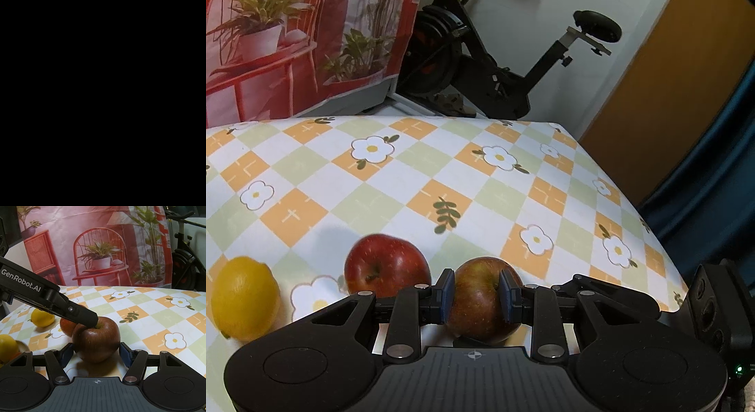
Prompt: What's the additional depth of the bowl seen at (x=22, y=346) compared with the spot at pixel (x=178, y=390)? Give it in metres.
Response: ~0.146 m

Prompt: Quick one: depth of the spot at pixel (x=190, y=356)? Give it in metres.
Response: ~0.126 m

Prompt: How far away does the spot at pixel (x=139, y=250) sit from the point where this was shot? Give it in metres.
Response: ~0.876 m

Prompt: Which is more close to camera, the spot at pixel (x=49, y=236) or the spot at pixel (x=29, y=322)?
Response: The spot at pixel (x=29, y=322)

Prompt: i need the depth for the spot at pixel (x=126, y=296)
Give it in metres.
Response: ~0.337 m

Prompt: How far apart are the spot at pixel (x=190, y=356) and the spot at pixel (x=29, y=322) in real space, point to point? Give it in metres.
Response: ~0.403 m

